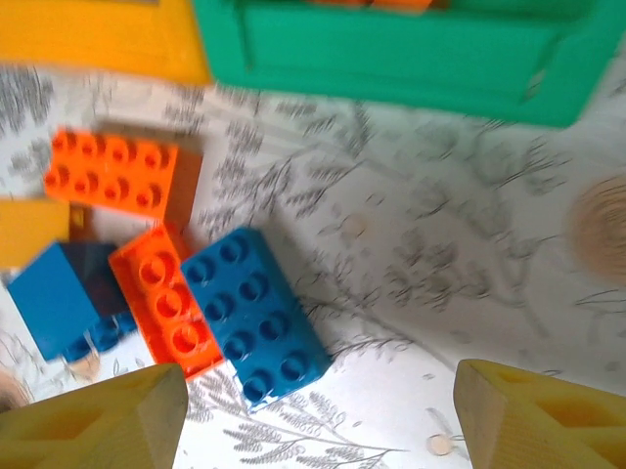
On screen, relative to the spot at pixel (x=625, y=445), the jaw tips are higher.
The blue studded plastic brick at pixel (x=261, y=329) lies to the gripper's left.
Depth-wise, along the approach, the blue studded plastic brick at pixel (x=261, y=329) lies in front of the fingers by 4 cm.
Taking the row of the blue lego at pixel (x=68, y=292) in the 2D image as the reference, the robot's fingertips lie below it.
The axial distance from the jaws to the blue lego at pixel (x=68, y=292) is 6 cm.
